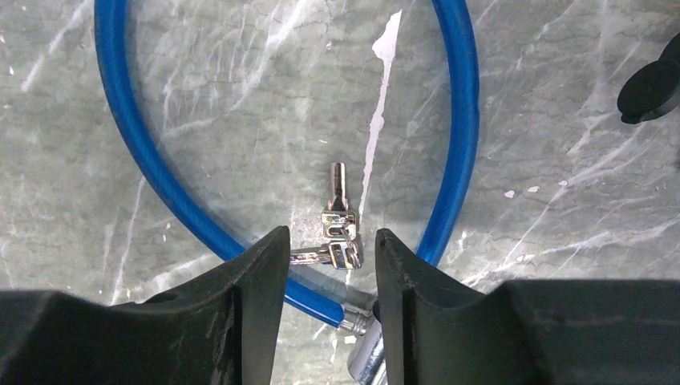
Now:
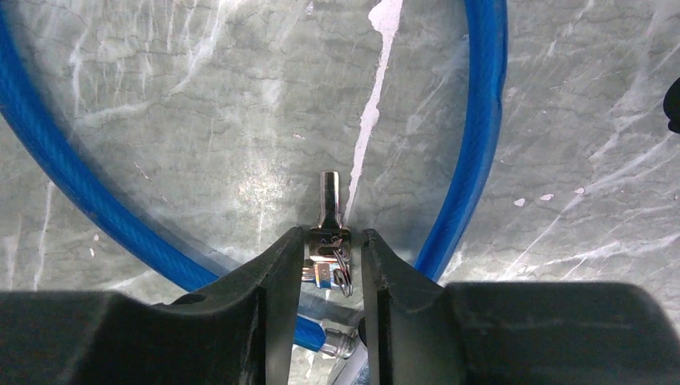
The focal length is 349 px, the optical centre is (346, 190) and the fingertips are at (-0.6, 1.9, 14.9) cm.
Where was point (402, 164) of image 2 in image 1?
[405, 162]
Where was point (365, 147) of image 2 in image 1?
[374, 148]
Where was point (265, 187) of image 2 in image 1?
[296, 182]
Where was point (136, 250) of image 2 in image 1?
[200, 235]
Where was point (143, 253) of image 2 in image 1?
[204, 238]
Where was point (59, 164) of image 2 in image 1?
[150, 166]
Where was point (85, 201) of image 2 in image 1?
[166, 195]
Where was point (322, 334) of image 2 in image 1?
[341, 312]
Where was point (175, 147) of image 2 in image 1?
[230, 151]
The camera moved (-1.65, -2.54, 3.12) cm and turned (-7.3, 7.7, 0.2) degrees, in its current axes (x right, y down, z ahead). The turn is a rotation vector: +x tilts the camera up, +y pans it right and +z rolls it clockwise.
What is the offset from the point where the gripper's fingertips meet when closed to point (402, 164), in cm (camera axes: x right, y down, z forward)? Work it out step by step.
In image 1: (405, 162)
Lens distortion: small
Corrected for the turn = (405, 162) rotated by (7.3, -7.7, -0.2) degrees = (358, 117)
Disparity in y = 117 - 164 = -47 px
Pixels from centre = 117 - 190 = -73 px
Depth = (focal length · move down - pixels from centre · move ahead) / disparity = (349 · (-2.54) - (-73) · 3.12) / (-47) = (-886.46 - (-227.76)) / (-47) = -658.7 / (-47) = 14.0 cm
Right of the camera = (x - centre x) · depth / focal length = (402 - 346) · 14.0 / 349 = 2.2 cm
Down from the camera = (y - centre y) · depth / focal length = (164 - 190) · 14.0 / 349 = -1.0 cm
From the fingertips = (right, down, depth) - fingertips = (2.2, -1.0, 14.0) - (-0.6, 1.9, 14.9) = (2.8, -2.9, -0.9) cm
If I closed now, would that point be between the fingertips? no
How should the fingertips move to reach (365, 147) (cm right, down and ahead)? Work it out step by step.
In image 1: (374, 148)
Lens distortion: small
Corrected for the turn = (374, 148) rotated by (7.3, -7.7, -0.2) degrees = (327, 102)
Disparity in y = 102 - 147 = -45 px
Pixels from centre = 102 - 190 = -88 px
Depth = (focal length · move down - pixels from centre · move ahead) / disparity = (349 · (-2.54) - (-88) · 3.12) / (-45) = (-886.46 - (-274.56)) / (-45) = -611.9 / (-45) = 13.6 cm
Right of the camera = (x - centre x) · depth / focal length = (365 - 346) · 13.6 / 349 = 0.7 cm
Down from the camera = (y - centre y) · depth / focal length = (147 - 190) · 13.6 / 349 = -1.7 cm
From the fingertips = (right, down, depth) - fingertips = (0.7, -1.7, 13.6) - (-0.6, 1.9, 14.9) = (1.3, -3.6, -1.3) cm
If I closed now, would that point be between the fingertips? no
